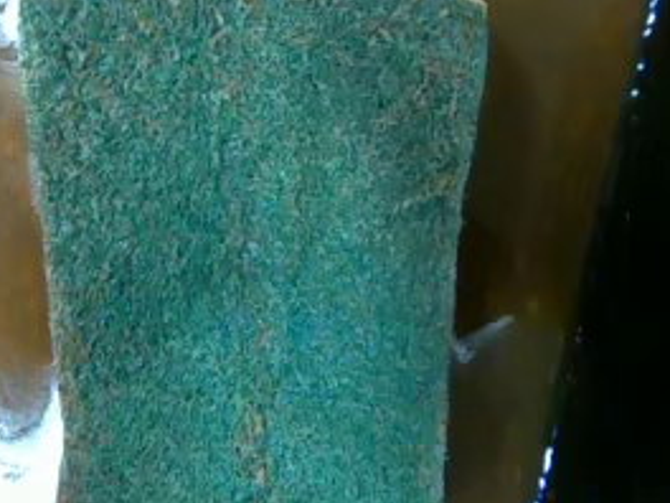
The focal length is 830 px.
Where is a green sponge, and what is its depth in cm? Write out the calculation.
Location: (257, 301)
Endpoints: (49, 301), (453, 301)
Size in the image = 453 - 49 = 404 px
Physical size: about 4.8 cm
Depth = focal length * physical size / size in the image = 830 * 4.8 / 404 = 9.9 cm
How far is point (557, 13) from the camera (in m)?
0.122
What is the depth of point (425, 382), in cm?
10.3
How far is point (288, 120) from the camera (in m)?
0.092
